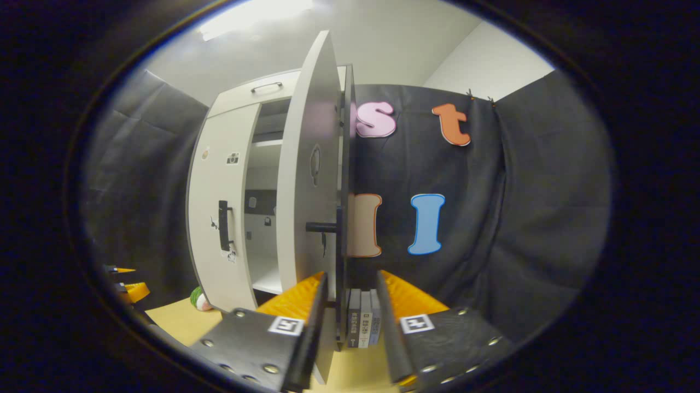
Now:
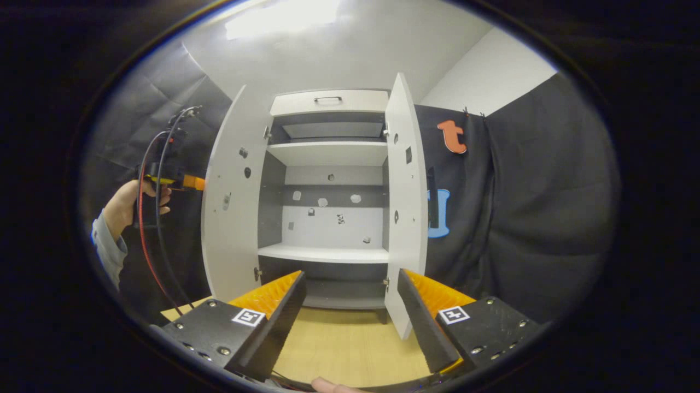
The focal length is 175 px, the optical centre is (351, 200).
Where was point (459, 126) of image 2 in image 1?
[461, 112]
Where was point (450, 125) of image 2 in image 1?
[450, 109]
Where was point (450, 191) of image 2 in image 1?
[445, 195]
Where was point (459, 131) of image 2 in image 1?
[461, 117]
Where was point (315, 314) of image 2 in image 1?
hidden
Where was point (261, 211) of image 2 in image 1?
hidden
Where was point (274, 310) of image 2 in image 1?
on the gripper
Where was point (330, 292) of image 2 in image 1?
hidden
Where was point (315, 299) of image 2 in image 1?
hidden
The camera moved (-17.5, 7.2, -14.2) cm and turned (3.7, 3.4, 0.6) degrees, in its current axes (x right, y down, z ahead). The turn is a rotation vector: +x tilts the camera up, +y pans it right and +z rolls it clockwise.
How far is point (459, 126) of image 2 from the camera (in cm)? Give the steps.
Same point in image 1: (461, 112)
Lens distortion: too large to triangulate
Depth ≈ 96.6 cm
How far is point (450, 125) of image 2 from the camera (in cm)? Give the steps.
Same point in image 1: (450, 109)
Lens distortion: too large to triangulate
Depth ≈ 96.9 cm
